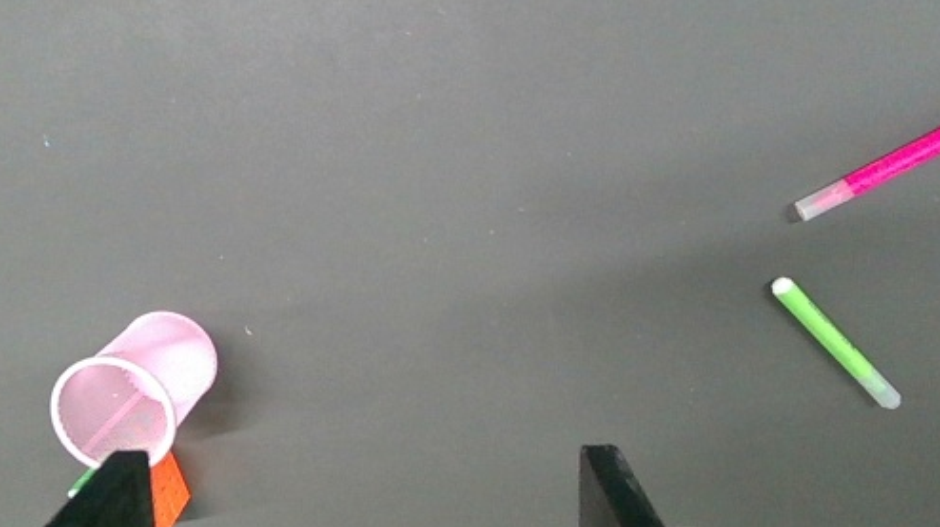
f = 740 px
The lateral offset of the pink cup at 124,398 from the gripper fingertips is 0.209 metres left.
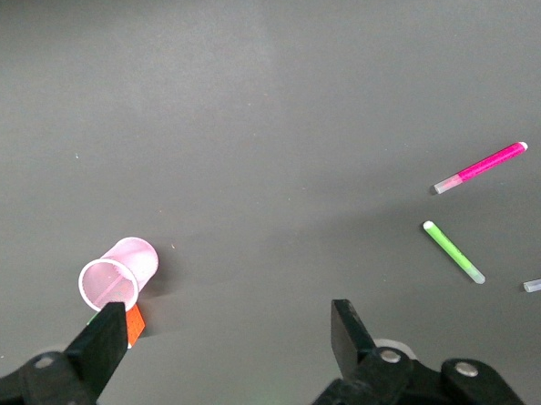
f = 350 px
The lateral offset of the pink cup at 115,278 from the gripper fingertips is 0.207 metres left.
